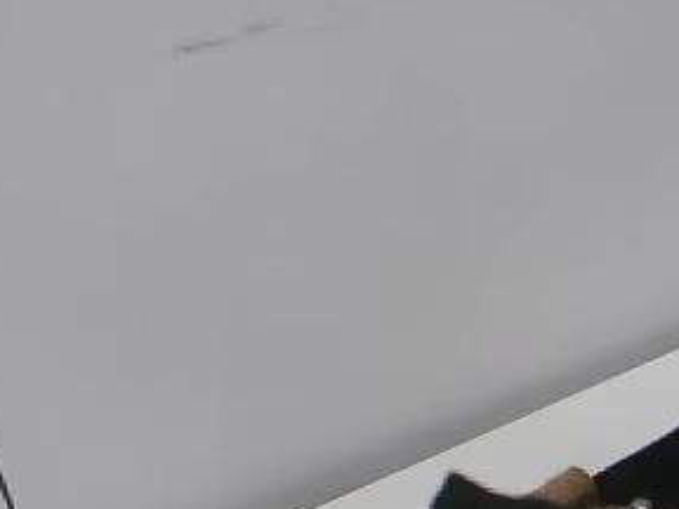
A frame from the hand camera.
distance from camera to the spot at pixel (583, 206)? Its depth is about 22.5 inches.
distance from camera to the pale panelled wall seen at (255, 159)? Its depth is about 19.3 inches.
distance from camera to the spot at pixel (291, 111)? Its depth is about 19.2 inches.
